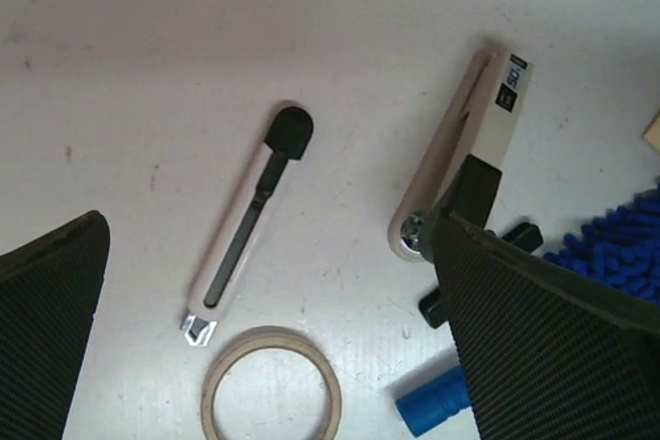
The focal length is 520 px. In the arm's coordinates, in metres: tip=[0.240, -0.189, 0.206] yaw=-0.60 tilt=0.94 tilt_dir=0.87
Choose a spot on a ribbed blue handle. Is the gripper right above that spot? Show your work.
Ribbed blue handle: at (426, 407)
Spot straight below the gripper: (232, 205)
Offset right in the image ≈ 0.123 m
Offset up in the image ≈ -0.130 m
Image right, in the arm's axes = (cos(yaw), sin(yaw)) = (cos(-0.60), sin(-0.60)) = (0.825, -0.565)
Image up, in the arm's axes = (-sin(yaw), cos(yaw)) = (0.565, 0.825)
Move = offset right · image right + offset up · image up = 0.123 · (0.825, -0.565) + (-0.130) · (0.565, 0.825) = (0.028, -0.177) m
Target = tip + move = (0.240, -0.189) + (0.028, -0.177) = (0.268, -0.366) m
Distance to move = √(0.028² + (-0.177)²) = 0.179 m
Lined up (within 0.02 m)? 0.179 ≥ 0.02, so no
